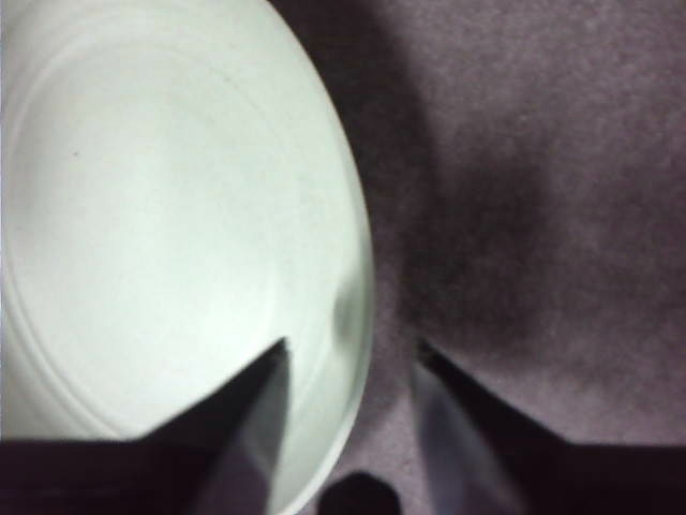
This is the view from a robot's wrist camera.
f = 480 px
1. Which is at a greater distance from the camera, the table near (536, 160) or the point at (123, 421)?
the point at (123, 421)
